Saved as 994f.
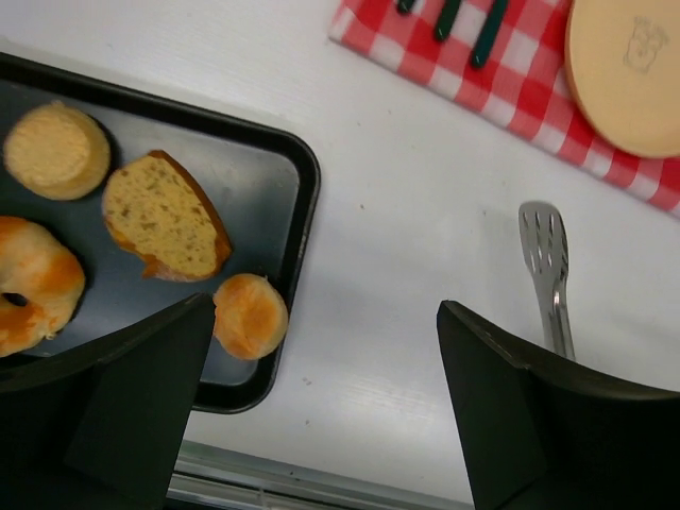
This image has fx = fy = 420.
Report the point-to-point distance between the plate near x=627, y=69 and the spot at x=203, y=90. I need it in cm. approximately 38 cm
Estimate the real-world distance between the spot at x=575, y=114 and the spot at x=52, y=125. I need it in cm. approximately 43 cm
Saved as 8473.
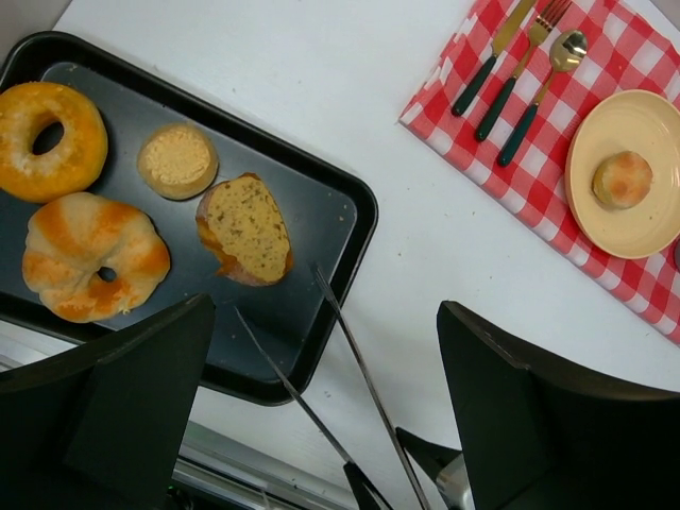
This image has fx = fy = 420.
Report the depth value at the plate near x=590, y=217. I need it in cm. approximately 50 cm
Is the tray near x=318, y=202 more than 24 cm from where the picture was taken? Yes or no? yes
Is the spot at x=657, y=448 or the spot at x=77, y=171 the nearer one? the spot at x=657, y=448
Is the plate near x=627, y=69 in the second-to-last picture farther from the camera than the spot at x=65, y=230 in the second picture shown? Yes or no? yes
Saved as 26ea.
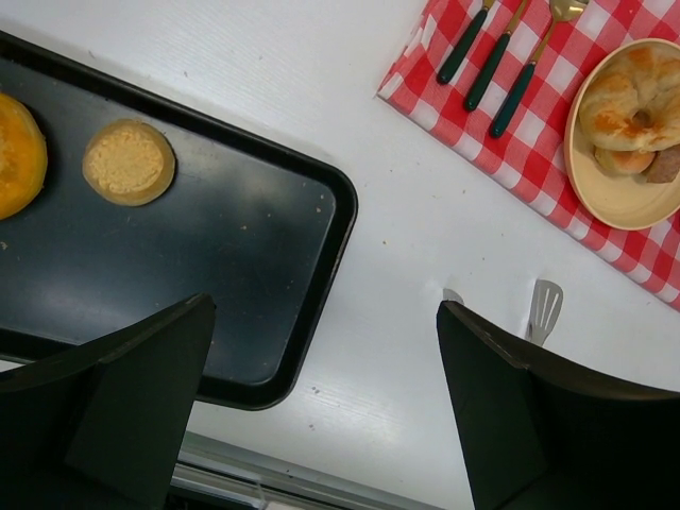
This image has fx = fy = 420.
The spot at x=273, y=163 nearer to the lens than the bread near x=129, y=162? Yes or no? no
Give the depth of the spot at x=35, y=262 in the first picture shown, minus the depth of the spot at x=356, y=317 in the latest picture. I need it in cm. -13 cm
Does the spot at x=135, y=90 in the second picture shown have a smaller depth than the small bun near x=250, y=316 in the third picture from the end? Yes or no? no
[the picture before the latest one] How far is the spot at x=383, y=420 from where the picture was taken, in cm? approximately 45 cm
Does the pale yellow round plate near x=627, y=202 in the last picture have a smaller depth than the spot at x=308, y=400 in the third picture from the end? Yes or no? no
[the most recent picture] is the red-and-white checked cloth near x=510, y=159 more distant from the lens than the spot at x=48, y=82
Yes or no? yes
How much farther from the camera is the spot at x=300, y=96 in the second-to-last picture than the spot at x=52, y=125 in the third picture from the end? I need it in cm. 13 cm
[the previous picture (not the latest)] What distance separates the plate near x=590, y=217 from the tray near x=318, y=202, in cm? approximately 33 cm
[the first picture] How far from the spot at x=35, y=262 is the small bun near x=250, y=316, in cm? approximately 16 cm
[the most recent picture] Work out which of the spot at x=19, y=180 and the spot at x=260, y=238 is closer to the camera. the spot at x=19, y=180
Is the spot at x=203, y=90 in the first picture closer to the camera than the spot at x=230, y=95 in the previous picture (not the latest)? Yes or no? yes
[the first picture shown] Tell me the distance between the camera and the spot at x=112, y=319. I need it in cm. approximately 35 cm
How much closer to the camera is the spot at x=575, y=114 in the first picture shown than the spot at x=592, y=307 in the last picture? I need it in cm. 13 cm
